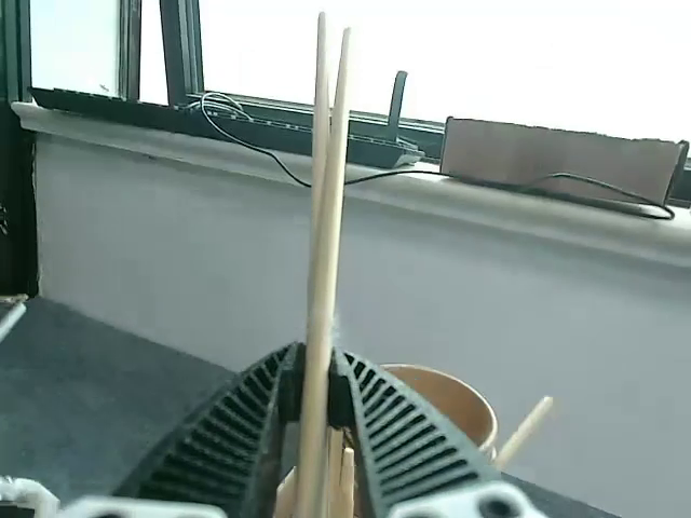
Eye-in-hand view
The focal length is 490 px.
Query: Not the pixel distance, the real one: how far is the spot at pixel (465, 71) from the spot at pixel (523, 171) in inches? Tell me briefly.
Result: The distance is about 9.2 inches.
Query: What's the distance from my viewpoint to the spot at pixel (603, 99) in inches? Tell me briefly.
Result: Approximately 21.7 inches.
Query: Where along the depth axis is the spot at pixel (109, 107), counting from the camera in inches? Tell me briefly.
Result: The spot at pixel (109, 107) sits about 25.3 inches away.
Query: How much further away from here is the spot at pixel (383, 239) than the spot at pixel (568, 158) in inches? Tell me briefly.
Result: Around 3.7 inches deeper.
Query: Tell which is farther away: the spot at pixel (523, 171) or the spot at pixel (465, 71). Tell me briefly.
Result: The spot at pixel (465, 71), I'd say.
